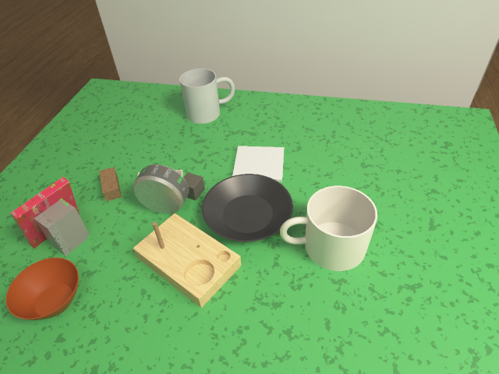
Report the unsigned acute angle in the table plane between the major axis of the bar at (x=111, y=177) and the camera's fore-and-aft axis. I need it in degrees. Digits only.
18
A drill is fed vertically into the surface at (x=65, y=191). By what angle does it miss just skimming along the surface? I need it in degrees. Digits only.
16
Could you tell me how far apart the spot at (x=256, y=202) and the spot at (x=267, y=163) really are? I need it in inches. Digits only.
4
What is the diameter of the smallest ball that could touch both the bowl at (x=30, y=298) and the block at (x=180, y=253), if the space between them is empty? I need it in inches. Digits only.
3
